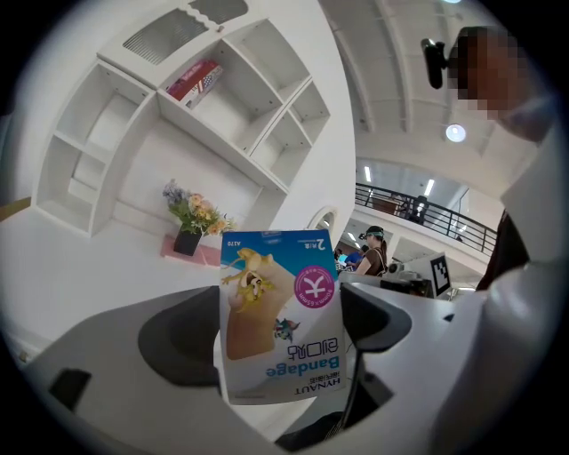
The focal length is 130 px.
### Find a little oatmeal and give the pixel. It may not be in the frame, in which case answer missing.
missing

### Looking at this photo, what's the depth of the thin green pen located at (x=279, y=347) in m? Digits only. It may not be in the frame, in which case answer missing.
missing

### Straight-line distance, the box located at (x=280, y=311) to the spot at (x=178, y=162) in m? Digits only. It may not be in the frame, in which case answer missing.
0.74

